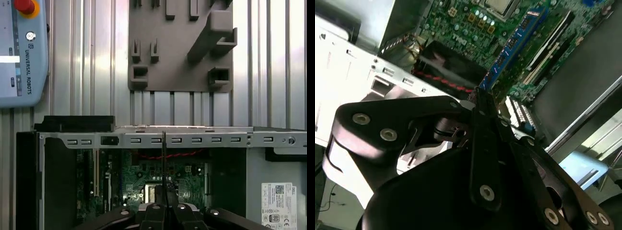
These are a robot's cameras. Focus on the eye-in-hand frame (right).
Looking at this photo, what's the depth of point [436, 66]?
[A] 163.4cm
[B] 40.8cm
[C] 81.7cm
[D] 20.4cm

[D] 20.4cm

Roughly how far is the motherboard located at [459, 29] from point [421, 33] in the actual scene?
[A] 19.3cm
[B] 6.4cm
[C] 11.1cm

[B] 6.4cm

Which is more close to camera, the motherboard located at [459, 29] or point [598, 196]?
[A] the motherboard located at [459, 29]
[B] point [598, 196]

[A] the motherboard located at [459, 29]

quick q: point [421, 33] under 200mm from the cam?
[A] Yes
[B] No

[B] No

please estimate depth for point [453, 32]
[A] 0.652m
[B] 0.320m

[B] 0.320m

